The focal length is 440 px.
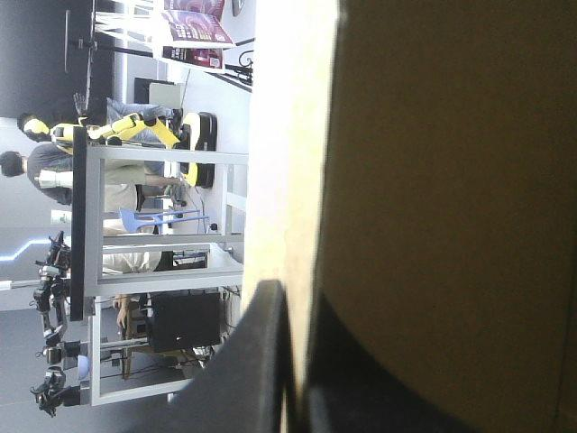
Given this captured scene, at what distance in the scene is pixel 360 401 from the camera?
0.213 ft

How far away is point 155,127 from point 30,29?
1.449 metres

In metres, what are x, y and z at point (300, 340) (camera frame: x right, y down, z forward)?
(0.003, 0.029, 0.089)

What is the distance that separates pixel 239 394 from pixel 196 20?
294.8 centimetres

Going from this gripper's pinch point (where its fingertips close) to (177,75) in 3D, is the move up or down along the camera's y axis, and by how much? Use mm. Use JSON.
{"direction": "up", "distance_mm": 1566}

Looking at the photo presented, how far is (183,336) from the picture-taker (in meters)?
3.553

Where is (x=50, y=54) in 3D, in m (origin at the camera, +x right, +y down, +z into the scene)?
(-2.332, -1.390, 4.477)

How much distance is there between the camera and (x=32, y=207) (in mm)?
4986

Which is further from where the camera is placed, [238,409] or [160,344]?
[160,344]

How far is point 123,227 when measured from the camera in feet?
13.881

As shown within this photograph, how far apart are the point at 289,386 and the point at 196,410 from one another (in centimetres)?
2.4

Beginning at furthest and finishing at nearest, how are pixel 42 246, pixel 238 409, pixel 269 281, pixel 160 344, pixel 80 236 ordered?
pixel 42 246
pixel 160 344
pixel 80 236
pixel 269 281
pixel 238 409

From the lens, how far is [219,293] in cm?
360.4

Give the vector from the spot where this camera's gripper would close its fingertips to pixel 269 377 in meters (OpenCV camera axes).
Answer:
(-0.004, -0.001, -0.047)

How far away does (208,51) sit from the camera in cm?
281.6

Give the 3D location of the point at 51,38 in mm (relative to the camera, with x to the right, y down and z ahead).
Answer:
(-2295, -1539, 4441)

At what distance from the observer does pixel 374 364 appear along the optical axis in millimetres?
76

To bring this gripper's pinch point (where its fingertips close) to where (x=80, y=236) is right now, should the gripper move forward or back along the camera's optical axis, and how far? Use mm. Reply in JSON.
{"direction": "forward", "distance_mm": 1276}

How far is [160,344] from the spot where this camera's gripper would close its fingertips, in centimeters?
367.8

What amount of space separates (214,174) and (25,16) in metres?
2.307

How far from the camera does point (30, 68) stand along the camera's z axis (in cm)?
441.7

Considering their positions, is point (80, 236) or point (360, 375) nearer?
point (360, 375)

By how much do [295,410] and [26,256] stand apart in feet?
18.868

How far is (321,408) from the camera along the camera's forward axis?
6.3 centimetres

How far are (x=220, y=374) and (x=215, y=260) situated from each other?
3996 mm

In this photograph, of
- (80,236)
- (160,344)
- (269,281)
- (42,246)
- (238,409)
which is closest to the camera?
(238,409)

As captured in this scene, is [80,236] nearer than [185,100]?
Yes
